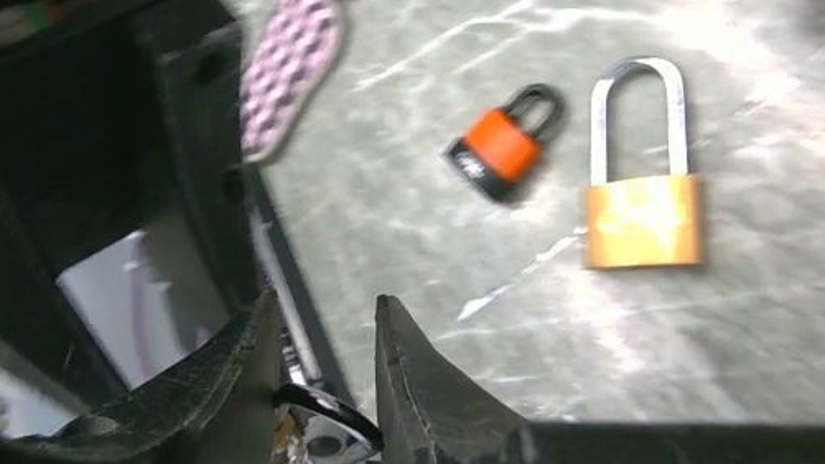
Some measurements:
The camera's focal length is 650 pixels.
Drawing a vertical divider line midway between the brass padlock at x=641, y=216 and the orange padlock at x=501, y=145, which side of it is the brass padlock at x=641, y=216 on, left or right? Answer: right
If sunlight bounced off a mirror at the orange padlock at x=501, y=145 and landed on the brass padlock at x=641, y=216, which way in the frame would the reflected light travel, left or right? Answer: right
